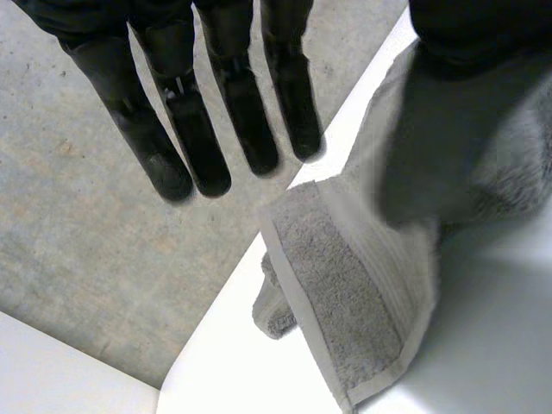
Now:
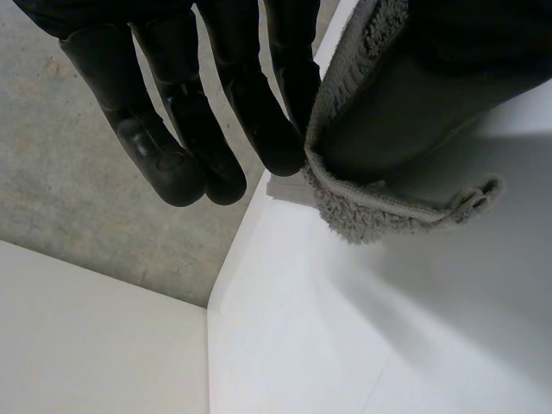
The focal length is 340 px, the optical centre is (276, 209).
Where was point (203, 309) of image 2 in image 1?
[157, 390]
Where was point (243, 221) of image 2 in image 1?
[211, 308]
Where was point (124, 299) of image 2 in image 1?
[80, 374]
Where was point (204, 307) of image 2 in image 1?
[158, 388]
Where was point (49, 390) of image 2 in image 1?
out of view
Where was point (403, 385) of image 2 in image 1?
out of view
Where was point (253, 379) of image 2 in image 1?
out of view
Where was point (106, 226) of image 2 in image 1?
[79, 295]
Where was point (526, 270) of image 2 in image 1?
out of view
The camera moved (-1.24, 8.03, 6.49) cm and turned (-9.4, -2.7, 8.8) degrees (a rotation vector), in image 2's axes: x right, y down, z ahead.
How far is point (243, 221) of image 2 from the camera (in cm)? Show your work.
In image 1: (211, 308)
Lens distortion: small
With the camera's turn undone = (211, 308) rotated by (9.4, 2.7, -8.8) degrees = (240, 257)
Disparity in y = 257 - 221 = 36 px
Pixels from centre = 257 - 209 = 48 px
Depth = (focal length * move down - pixels from centre * move ahead) / disparity = (340 * 8.03 - 48 * 6.49) / 36 = (2730.2 - 311.52) / 36 = 2418.68 / 36 = 67.2 cm
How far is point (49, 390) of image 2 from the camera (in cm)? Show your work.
In image 1: out of view, so can't triangulate
Depth: about 35.4 cm
